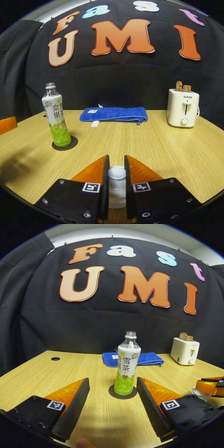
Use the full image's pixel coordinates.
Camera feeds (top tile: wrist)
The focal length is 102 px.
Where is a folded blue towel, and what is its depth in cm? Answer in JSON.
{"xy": [114, 114], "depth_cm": 52.4}
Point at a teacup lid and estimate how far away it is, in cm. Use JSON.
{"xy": [116, 173], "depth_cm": 9.4}
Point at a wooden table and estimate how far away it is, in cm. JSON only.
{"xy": [165, 147], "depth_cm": 25.9}
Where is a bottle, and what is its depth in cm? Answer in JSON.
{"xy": [55, 117], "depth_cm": 24.4}
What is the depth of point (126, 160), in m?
0.122
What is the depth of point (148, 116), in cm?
55.7
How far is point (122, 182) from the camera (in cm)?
8.2
